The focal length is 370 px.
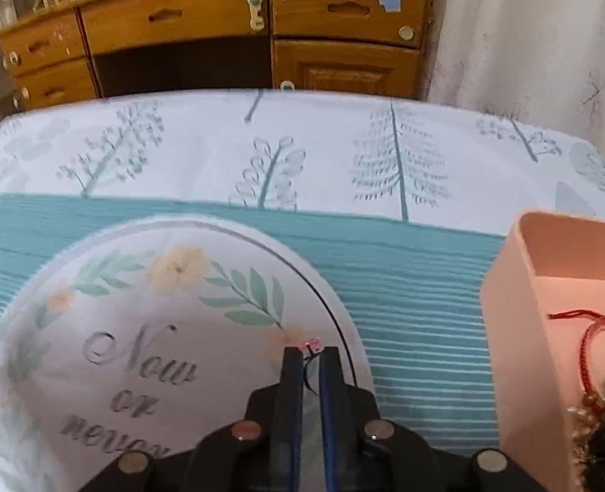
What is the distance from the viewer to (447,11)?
0.553 meters

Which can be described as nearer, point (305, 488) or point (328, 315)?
point (305, 488)

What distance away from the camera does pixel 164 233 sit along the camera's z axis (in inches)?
7.57

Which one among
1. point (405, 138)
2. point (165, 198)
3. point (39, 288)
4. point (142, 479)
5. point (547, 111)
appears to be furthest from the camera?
point (547, 111)

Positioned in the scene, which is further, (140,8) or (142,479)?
(140,8)

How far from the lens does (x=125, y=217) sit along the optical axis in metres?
0.202

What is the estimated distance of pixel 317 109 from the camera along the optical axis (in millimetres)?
275

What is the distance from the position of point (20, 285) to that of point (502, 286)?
255 mm

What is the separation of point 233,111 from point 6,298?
214mm

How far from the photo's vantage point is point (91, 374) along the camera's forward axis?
13.8 cm

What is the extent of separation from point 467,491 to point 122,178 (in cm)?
25.0

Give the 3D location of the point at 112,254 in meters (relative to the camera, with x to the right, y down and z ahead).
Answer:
(-0.105, 0.004, 0.183)

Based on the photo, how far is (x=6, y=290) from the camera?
167mm

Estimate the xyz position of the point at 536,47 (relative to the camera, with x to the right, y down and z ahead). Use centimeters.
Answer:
(30.9, -26.9, 36.2)

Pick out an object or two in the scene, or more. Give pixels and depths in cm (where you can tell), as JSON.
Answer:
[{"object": "pink box", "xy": [517, 328], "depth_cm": 12.1}, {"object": "red string bracelet", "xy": [601, 325]}, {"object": "tiny pink charm", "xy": [311, 344]}]

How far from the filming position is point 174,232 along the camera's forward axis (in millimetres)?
193

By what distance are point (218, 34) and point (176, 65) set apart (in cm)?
22.2

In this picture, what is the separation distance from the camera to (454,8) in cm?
52.4
